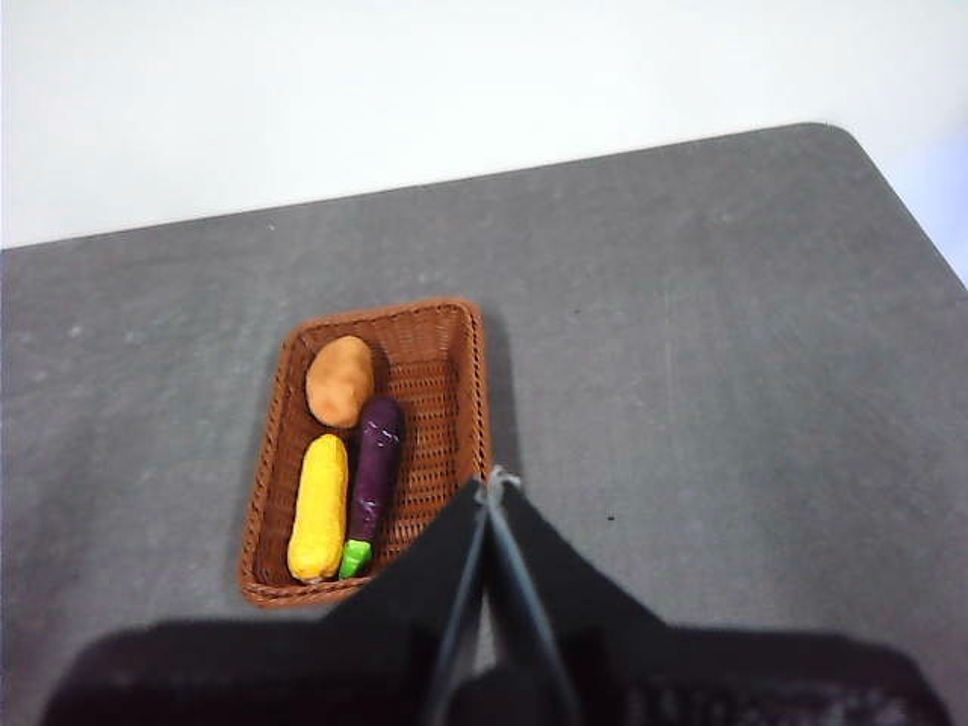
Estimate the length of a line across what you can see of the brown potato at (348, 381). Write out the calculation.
Physical size ≈ 5.8 cm
Edges: (306, 381), (372, 381)
Size in the image = 372 − 306 = 66 px
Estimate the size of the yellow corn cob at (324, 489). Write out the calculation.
Physical size ≈ 12.3 cm
Edges: (309, 581), (334, 436)
Size in the image = √((334 − 309)² + (581 − 436)²) = 147 px
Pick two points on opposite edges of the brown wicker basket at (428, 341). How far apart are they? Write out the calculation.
Physical size ≈ 19.0 cm
Edges: (259, 459), (488, 444)
Size in the image = √((488 − 259)² + (459 − 444)²) = 229 px
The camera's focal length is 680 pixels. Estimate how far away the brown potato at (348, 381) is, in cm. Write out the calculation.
Depth = focal length × physical size ÷ size in the image = 680 × 5.8 ÷ 66 = 59.8 cm
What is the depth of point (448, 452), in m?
0.604
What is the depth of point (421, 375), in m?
0.664
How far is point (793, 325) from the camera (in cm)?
65.5
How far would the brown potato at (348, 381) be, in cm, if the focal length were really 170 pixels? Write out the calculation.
Depth = focal length × physical size ÷ size in the image = 170 × 5.8 ÷ 66 = 14.9 cm
